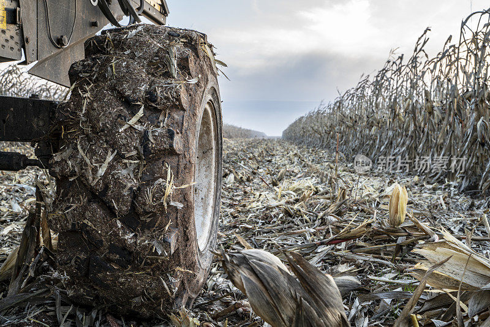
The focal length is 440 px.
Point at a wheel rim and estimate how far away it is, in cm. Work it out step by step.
Location: (205, 177)
Endpoints: (203, 250), (209, 101)
Apparent span = √((209 - 203)² + (250 - 101)²) = 149 px
True span ≈ 65.3 cm
Depth = focal length · true span / apparent span = 440 · 65.3 / 149 = 192.8 cm
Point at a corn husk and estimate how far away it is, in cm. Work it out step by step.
Location: (397, 206)
Endpoints: (395, 226), (400, 186)
Apparent span = √((400 - 395)² + (226 - 186)²) = 40 px
True span ≈ 18.6 cm
Depth = focal length · true span / apparent span = 440 · 18.6 / 40 = 204.6 cm
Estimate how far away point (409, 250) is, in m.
1.950
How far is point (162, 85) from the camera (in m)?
1.378
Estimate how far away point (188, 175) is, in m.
1.380
